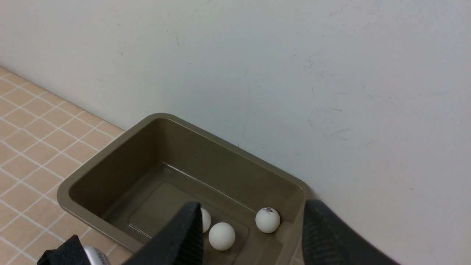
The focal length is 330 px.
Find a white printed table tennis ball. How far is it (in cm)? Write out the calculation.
Location: (267, 218)
Edge pixels: (267, 207), (267, 233)
Apparent size = 233 − 207 = 26 px
Actual size ≈ 4.0 cm
Depth = focal length × actual size ÷ apparent size = 330 × 4.0 ÷ 26 = 50.8 cm
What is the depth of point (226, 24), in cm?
43.8
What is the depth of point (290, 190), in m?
0.526
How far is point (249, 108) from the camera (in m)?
0.499
